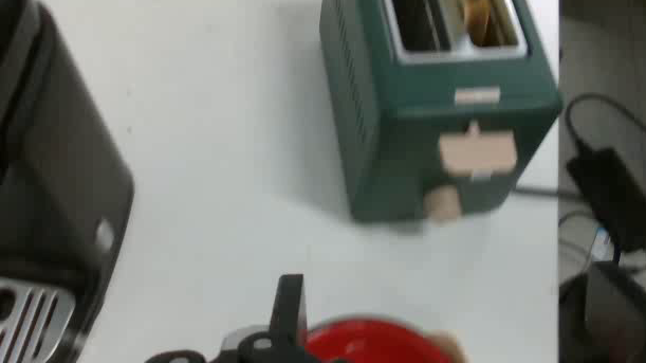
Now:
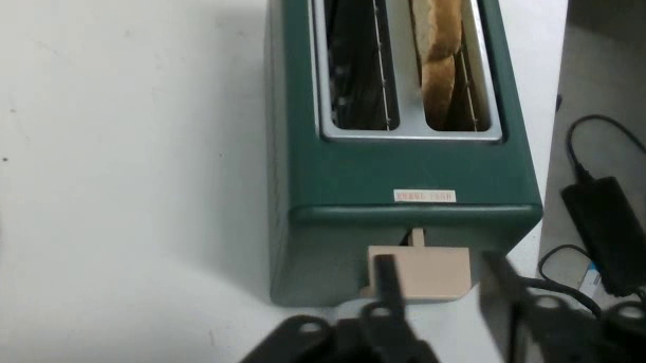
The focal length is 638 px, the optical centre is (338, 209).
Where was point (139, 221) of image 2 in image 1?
[238, 167]
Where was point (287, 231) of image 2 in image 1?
[377, 131]
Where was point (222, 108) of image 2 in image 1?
[290, 78]
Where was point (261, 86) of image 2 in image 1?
[318, 59]
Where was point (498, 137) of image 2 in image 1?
[524, 51]
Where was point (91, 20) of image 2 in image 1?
[177, 19]
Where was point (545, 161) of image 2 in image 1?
hidden
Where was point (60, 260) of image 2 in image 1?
[182, 200]
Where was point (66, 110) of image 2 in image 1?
[168, 89]
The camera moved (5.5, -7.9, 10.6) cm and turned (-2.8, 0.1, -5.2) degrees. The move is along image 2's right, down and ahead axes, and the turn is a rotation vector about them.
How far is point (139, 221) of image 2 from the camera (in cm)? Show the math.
Match in image 1: (238, 167)
Lens distortion: small
Corrected for the turn = (238, 167) rotated by (2.8, -0.1, 5.2) degrees = (242, 127)
Disparity in x = 242 - 139 = 103 px
Pixels from centre = 242 - 338 = -96 px
Depth = (focal length · move right - pixels from centre · move ahead) / disparity = (638 · 5.5 - (-96) · 10.6) / 103 = (3509 - (-1017.6)) / 103 = 4526.6 / 103 = 43.9 cm
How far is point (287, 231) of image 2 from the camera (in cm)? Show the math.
Match in image 1: (377, 131)
Lens distortion: small
Corrected for the turn = (377, 131) rotated by (2.8, -0.1, 5.2) degrees = (385, 103)
Disparity in y = 103 - 231 = -128 px
Pixels from centre = 103 - 209 = -106 px
Depth = (focal length · move down - pixels from centre · move ahead) / disparity = (638 · (-7.9) - (-106) · 10.6) / (-128) = (-5040.2 - (-1123.6)) / (-128) = -3916.6 / (-128) = 30.6 cm
